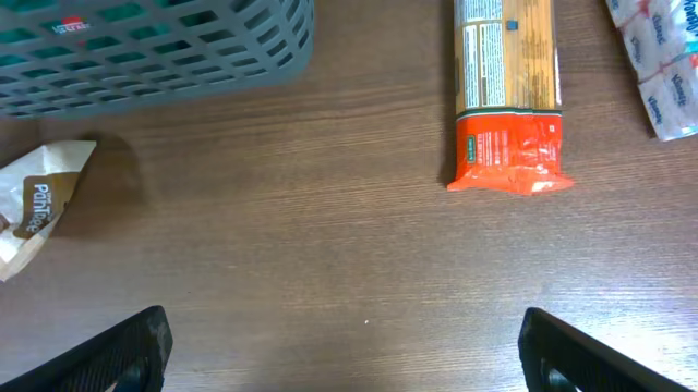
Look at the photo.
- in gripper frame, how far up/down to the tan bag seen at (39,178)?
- down by 6.3 cm
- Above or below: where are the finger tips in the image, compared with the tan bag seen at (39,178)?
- below
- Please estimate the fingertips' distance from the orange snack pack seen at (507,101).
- 26.7 cm
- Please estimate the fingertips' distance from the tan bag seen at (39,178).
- 42.0 cm
